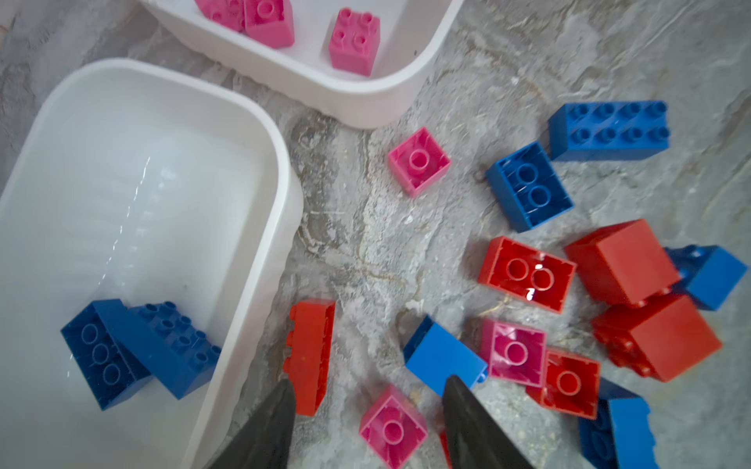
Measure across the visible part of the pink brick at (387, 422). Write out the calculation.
Physical span: about 3.8 cm
Opposite edges: (372, 406), (415, 451)
Span in pixels = sqrt((415 - 372)^2 + (451 - 406)^2) = 62 px
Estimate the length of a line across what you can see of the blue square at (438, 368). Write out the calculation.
Physical span: about 3.2 cm
Opposite edges: (426, 384), (460, 342)
Span in pixels = sqrt((460 - 426)^2 + (384 - 342)^2) = 54 px
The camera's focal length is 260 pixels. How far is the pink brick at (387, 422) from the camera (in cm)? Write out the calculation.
Distance from the camera = focal length * physical span / span in pixels = 260 * 3.8 / 62 = 15.9 cm
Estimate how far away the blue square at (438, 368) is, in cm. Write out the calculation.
Distance from the camera = focal length * physical span / span in pixels = 260 * 3.2 / 54 = 15.4 cm
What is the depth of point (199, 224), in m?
0.21
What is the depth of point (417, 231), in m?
0.20
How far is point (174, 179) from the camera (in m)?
0.21
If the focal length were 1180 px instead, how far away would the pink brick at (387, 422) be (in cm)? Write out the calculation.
Distance from the camera = focal length * physical span / span in pixels = 1180 * 3.8 / 62 = 72.3 cm
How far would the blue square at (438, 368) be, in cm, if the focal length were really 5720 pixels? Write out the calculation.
Distance from the camera = focal length * physical span / span in pixels = 5720 * 3.2 / 54 = 339.0 cm
